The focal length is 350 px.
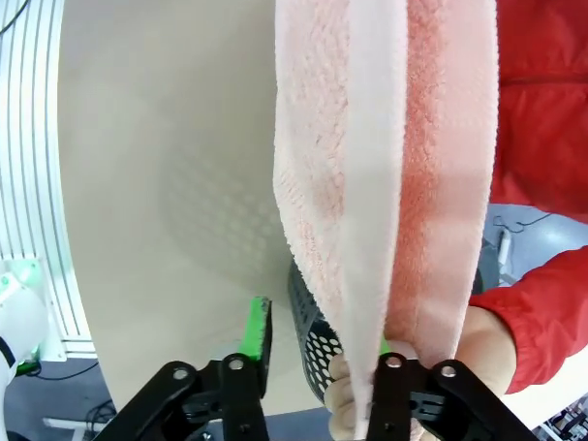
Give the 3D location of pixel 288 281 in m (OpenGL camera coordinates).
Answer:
(-0.009, -0.094, -0.538)

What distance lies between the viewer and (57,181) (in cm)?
53.8

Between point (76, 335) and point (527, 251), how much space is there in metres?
2.370

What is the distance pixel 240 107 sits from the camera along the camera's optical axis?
45.6 cm

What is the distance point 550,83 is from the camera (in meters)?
0.326

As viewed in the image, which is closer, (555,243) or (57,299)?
(57,299)

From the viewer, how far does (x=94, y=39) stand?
0.381 metres

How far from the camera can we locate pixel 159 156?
1.468ft

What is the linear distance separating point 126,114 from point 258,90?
7.21 inches

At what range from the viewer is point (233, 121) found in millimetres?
459

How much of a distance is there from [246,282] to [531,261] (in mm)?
2190

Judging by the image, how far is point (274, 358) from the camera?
22.63 inches

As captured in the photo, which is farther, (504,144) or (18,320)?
(18,320)

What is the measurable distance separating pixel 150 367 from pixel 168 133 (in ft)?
1.252

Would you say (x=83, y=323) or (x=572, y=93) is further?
(x=83, y=323)

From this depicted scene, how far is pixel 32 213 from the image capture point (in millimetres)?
538

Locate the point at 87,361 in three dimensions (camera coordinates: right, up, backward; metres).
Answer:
(-1.047, -0.702, -1.458)

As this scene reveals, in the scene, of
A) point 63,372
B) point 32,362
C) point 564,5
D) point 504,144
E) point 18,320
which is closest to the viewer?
point 564,5

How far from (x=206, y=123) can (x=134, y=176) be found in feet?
0.406

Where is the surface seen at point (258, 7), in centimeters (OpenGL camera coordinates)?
(-5.1, 29.5, -42.2)

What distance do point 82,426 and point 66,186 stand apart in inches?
73.34

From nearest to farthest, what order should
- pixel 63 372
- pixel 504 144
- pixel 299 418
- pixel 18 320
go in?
pixel 504 144 < pixel 18 320 < pixel 63 372 < pixel 299 418

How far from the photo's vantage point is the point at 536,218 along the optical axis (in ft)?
6.123
